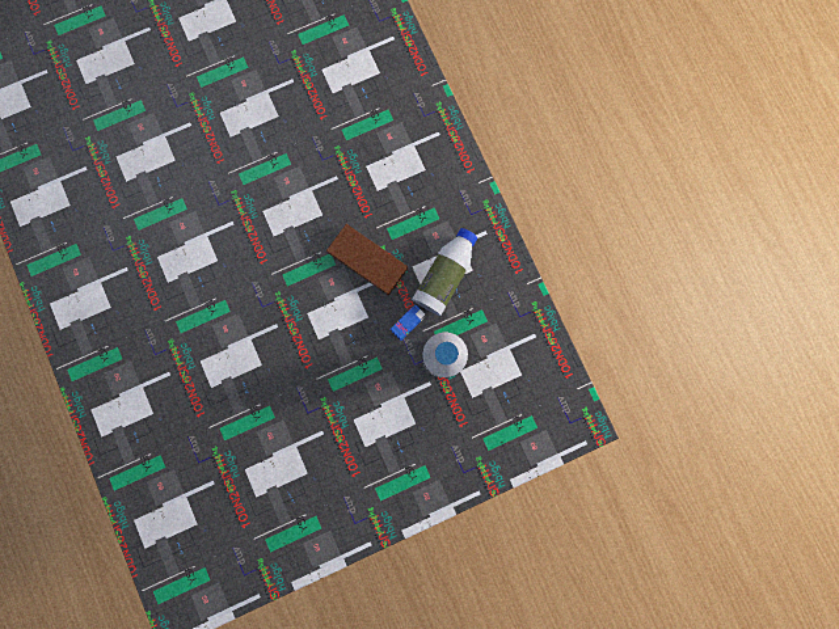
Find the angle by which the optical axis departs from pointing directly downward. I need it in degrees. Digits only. 6
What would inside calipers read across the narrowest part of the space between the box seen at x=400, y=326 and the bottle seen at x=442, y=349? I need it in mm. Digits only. 32
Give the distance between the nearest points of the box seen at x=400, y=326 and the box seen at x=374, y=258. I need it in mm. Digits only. 41
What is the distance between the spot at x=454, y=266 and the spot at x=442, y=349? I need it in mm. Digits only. 158
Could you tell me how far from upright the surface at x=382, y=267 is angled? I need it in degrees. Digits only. 90
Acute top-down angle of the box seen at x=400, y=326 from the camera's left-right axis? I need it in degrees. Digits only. 45
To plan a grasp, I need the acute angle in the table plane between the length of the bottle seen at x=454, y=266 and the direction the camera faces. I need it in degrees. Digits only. 28
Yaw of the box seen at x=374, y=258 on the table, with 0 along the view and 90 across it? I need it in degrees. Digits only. 57
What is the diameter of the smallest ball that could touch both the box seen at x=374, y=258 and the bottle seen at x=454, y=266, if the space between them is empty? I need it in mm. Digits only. 31
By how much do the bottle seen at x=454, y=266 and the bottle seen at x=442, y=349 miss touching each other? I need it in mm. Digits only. 31
